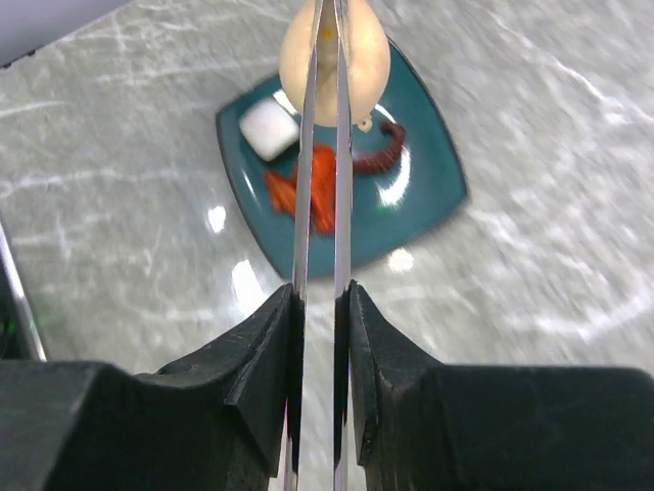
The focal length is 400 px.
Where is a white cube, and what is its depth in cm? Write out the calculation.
Position in the image: (269, 128)
Edges: (252, 107), (285, 149)
Size in the image = sqrt((285 - 252)**2 + (149 - 107)**2) = 53 px
Real size ~ 4.5 cm
Depth = focal length * real size / size in the image = 400 * 4.5 / 53 = 34.0 cm
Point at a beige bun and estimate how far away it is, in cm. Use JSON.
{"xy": [369, 43], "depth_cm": 16.3}
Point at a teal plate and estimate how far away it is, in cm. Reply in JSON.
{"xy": [401, 204], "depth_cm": 33.6}
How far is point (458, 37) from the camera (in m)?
0.365
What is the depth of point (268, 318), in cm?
10.8
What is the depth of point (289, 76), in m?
0.167
